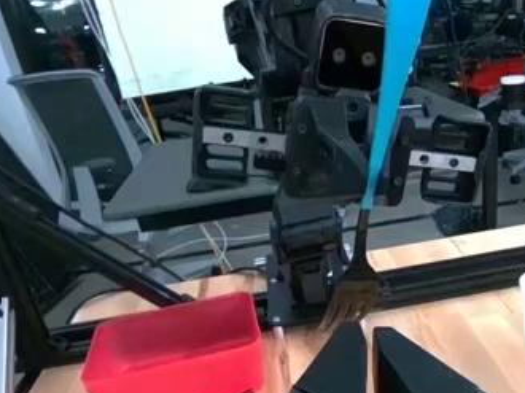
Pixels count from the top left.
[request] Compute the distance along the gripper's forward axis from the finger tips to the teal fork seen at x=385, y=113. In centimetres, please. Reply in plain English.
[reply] The approach-axis offset between the TCP and the teal fork seen at x=385, y=113 is 13.7 cm.
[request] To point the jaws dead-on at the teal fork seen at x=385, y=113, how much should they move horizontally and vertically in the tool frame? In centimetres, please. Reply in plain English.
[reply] To center the teal fork seen at x=385, y=113 on the tool axis, the gripper moves 1.4 cm to the right and 3.4 cm up.
